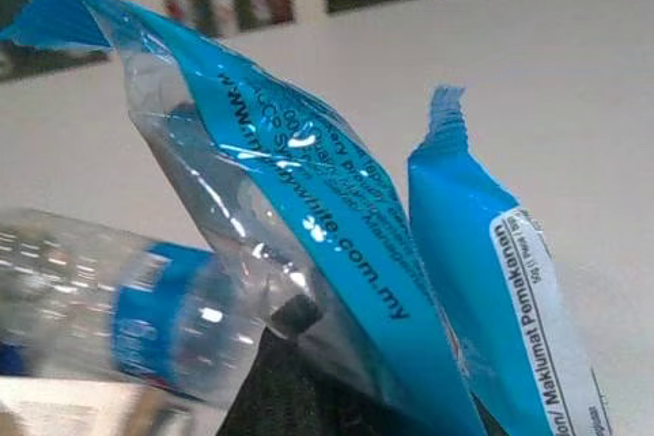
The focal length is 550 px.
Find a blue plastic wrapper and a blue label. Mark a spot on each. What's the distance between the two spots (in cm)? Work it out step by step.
Blue plastic wrapper: pixel (280, 185), depth ≈ 6.9 cm
Blue label: pixel (159, 280), depth ≈ 17.7 cm
Gap in the image plane ≈ 4.4 cm
Depth gap = 17.7 - 6.9 = 10.8 cm
Straight-line distance = √(gap in the image plane² + depth gap²) = √(4.4² + 10.8²) = 11.7 cm
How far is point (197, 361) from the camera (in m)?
0.17
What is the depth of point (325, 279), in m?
0.06
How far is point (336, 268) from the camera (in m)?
0.07
